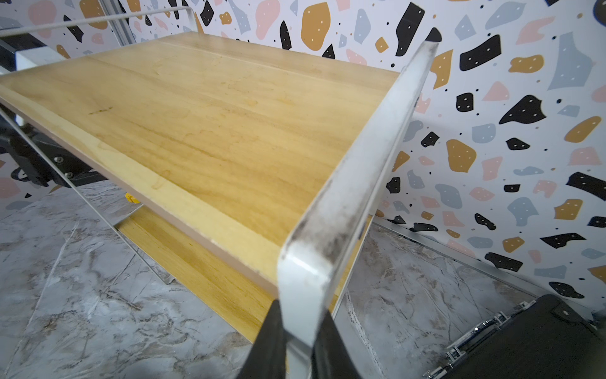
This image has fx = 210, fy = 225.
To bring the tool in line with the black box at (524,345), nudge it right.
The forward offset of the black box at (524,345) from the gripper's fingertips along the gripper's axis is 11 cm.
